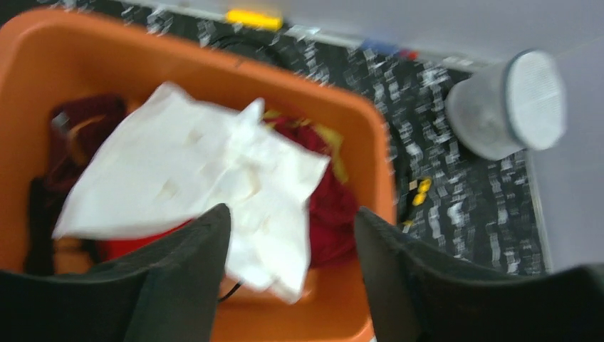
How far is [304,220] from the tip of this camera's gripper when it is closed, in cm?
19.8

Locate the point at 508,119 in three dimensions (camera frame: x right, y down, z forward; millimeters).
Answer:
(324, -83, 464)

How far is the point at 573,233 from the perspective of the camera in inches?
24.65

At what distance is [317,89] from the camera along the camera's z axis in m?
0.34

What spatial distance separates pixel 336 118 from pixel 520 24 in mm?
427

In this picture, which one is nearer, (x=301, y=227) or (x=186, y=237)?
(x=186, y=237)

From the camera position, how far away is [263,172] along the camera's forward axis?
0.33 m

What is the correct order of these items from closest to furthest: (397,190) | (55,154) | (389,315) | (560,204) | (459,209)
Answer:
(389,315)
(55,154)
(397,190)
(459,209)
(560,204)

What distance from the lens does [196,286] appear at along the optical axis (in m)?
0.10

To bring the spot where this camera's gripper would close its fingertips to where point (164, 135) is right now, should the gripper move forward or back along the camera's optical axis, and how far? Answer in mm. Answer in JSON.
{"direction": "forward", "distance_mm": 134}

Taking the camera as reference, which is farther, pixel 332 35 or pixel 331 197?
pixel 332 35

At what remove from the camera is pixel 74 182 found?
0.922 feet

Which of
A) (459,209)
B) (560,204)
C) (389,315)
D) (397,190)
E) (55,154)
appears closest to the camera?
(389,315)

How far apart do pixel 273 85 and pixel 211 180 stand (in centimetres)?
12.2

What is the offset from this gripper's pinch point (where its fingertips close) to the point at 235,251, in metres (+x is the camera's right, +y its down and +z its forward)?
(-0.056, 0.056, 0.144)

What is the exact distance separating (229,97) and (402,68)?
14.13 inches

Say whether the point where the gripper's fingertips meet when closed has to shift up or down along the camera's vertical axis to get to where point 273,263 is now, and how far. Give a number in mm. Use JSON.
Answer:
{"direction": "down", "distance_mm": 72}

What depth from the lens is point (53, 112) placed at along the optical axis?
295mm

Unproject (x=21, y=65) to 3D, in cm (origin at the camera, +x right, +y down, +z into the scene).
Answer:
(-22.4, -8.8, 24.7)

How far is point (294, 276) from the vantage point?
0.32 metres

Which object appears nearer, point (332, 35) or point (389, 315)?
point (389, 315)

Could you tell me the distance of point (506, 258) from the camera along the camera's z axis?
0.57 metres

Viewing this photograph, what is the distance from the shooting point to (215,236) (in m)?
0.12

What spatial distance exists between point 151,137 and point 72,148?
3.71 inches

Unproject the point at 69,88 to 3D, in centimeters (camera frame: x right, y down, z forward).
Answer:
(-22.8, -8.6, 30.5)

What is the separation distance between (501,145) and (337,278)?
37.1cm

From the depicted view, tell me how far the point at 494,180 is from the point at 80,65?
0.68 metres
